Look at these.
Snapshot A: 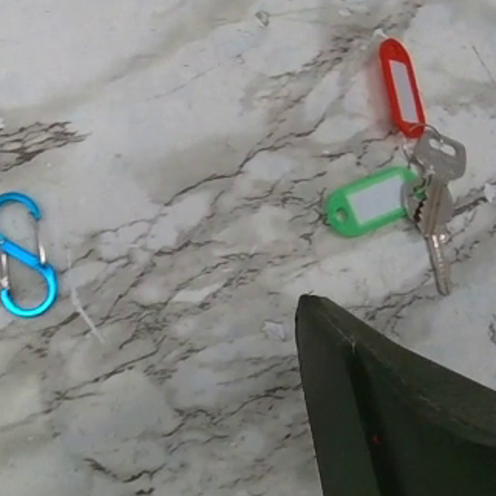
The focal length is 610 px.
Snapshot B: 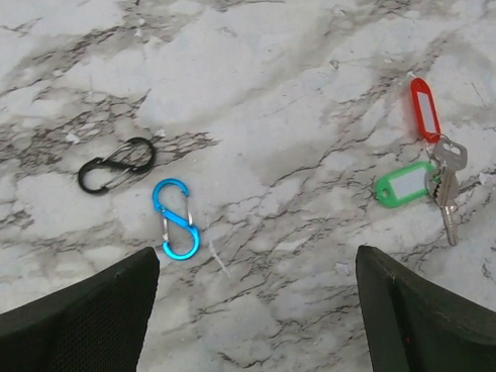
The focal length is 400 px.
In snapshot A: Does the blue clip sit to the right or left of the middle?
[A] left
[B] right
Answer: A
